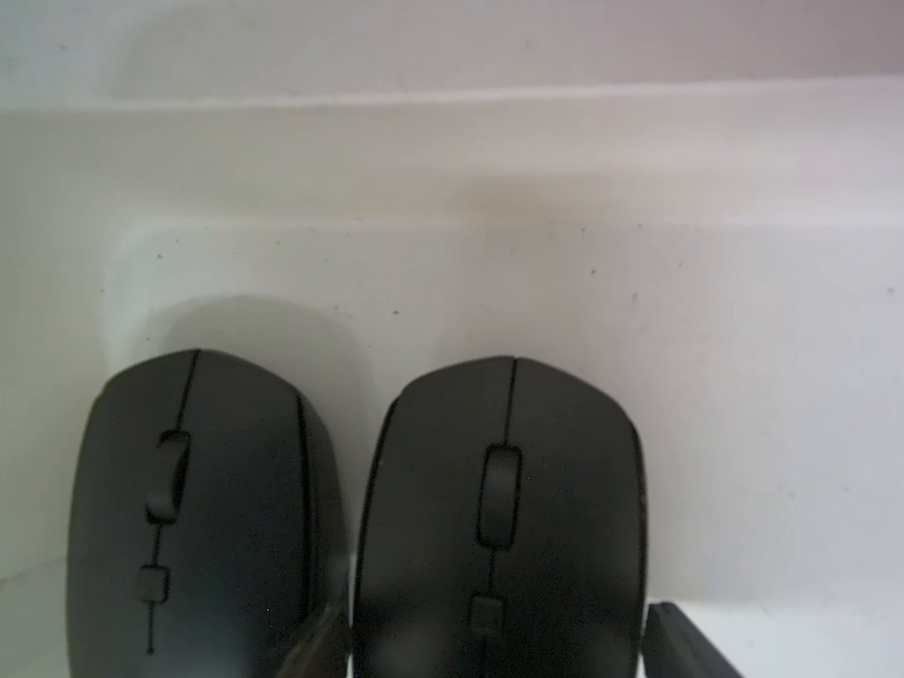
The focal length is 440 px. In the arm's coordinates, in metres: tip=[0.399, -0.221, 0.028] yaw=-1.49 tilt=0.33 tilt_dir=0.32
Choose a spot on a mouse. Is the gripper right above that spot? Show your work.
Mouse: at (499, 552)
Spot straight below the gripper: (499, 624)
Offset right in the picture ≈ 0.002 m
Offset up in the picture ≈ 0.022 m
Picture right, in the arm's axes = (cos(yaw), sin(yaw)) = (cos(-1.49), sin(-1.49)) = (0.081, -0.997)
Picture up, in the arm's axes = (-sin(yaw), cos(yaw)) = (0.997, 0.081)
Move = offset right × picture right + offset up × picture up = 0.002 × (0.081, -0.997) + 0.022 × (0.997, 0.081) = (0.022, 0.000) m
New position = tip + move = (0.399, -0.221) + (0.022, 0.000) = (0.421, -0.221) m
Length of the move = √(0.022² + 0.000²) = 0.022 m
Lined up (within 0.02 m)? 0.022 ≥ 0.02, so no
